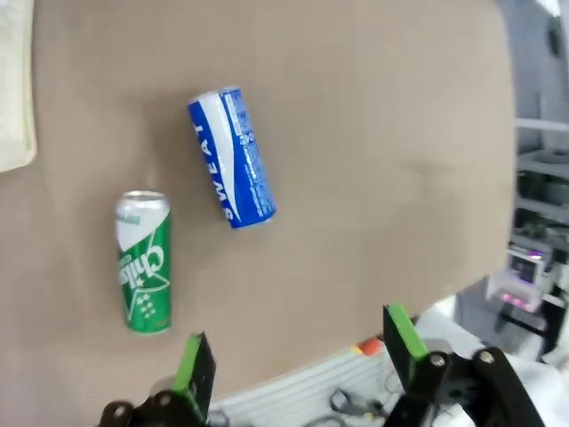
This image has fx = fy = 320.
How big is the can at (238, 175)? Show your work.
Actual size ≈ 13.2 cm
Edge pixels: (212, 92), (254, 223)
Size in the image = √((254 - 212)² + (223 - 92)²) = 138 px
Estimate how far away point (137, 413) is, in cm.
8.4
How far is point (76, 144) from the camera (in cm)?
25.6
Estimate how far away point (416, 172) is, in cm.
47.9
